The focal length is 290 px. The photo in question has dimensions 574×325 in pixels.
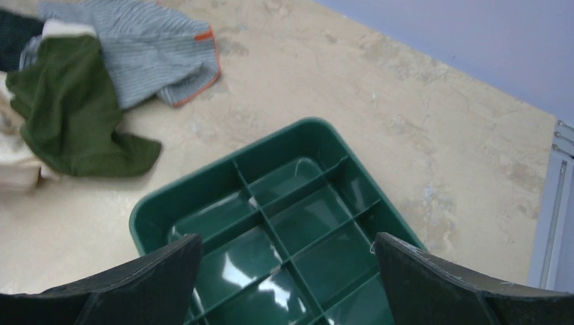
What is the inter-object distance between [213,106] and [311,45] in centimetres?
20.7

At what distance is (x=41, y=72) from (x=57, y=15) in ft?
0.491

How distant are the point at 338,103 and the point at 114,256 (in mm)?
368

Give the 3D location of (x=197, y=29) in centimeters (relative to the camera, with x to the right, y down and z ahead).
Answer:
(-14.5, -20.9, 44.7)

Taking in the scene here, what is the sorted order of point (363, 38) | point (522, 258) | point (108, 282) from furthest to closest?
1. point (363, 38)
2. point (522, 258)
3. point (108, 282)

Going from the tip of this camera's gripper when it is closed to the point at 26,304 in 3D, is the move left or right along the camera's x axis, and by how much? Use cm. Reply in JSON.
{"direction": "left", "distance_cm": 4.2}

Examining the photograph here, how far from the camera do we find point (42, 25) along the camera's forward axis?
0.459 metres

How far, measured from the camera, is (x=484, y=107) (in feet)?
1.603

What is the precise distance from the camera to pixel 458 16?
0.457 m

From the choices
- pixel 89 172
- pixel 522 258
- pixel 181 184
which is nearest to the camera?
pixel 181 184

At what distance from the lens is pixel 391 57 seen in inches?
20.31

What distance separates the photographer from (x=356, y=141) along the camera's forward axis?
0.436 m

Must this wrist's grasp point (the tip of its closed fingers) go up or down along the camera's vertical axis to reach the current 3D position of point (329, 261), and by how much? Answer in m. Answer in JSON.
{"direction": "down", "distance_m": 0.080}

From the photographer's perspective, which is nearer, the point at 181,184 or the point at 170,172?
the point at 181,184

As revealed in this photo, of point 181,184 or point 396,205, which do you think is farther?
point 396,205

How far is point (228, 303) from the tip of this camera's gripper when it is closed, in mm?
229

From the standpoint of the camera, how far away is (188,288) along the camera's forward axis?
12.4 cm

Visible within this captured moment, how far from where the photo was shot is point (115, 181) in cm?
37.6

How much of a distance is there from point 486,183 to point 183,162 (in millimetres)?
434

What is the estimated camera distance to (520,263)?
1.253 feet

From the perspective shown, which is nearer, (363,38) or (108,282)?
(108,282)

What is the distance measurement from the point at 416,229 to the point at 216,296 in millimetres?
264

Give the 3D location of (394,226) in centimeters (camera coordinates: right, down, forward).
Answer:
(11.0, 6.5, 31.4)

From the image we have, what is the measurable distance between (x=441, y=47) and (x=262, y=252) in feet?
1.499

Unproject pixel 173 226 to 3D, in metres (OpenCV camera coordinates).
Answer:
(-0.144, 0.073, 0.356)

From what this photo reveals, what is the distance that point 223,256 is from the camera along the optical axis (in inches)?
13.75

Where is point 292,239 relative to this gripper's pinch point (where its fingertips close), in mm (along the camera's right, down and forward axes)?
(3, 55, 219)
